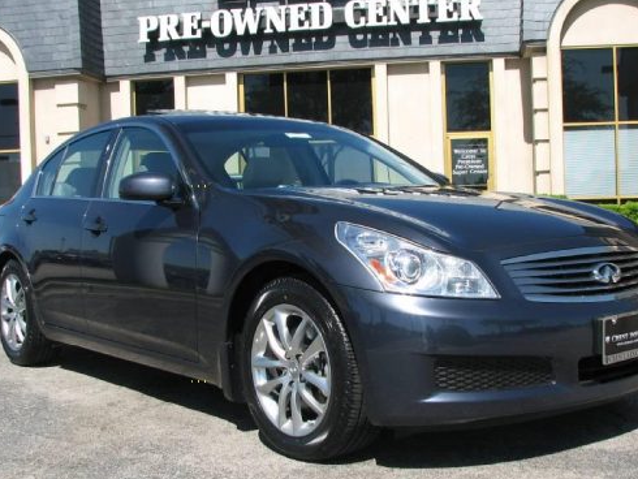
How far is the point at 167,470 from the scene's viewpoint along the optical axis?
335 cm

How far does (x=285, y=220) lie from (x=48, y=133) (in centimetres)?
1620

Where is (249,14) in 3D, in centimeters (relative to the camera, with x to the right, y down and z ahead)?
(-153, -493, 1688)

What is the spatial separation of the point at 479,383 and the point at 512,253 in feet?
1.84

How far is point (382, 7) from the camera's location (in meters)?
16.3

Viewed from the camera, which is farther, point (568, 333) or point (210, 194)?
point (210, 194)

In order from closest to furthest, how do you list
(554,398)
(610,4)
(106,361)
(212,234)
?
(554,398), (212,234), (106,361), (610,4)

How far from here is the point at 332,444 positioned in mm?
3202

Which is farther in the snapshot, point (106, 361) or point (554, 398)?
point (106, 361)

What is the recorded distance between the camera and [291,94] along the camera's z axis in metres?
17.3

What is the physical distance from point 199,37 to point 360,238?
14942 millimetres

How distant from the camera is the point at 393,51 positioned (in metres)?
16.5

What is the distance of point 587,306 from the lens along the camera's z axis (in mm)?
3139

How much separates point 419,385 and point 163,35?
15.8 m

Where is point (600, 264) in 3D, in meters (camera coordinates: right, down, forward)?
(1.24, 0.11, 3.34)

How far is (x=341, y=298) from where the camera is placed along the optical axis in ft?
10.2

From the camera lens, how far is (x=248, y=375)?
11.7ft

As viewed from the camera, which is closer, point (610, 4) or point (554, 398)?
point (554, 398)

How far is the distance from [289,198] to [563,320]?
135 centimetres

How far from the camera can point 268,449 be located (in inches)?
141

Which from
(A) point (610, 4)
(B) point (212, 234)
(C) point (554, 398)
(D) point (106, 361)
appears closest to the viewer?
(C) point (554, 398)

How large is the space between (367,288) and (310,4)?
571 inches

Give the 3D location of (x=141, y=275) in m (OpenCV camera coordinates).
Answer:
(-0.95, 0.19, 4.16)
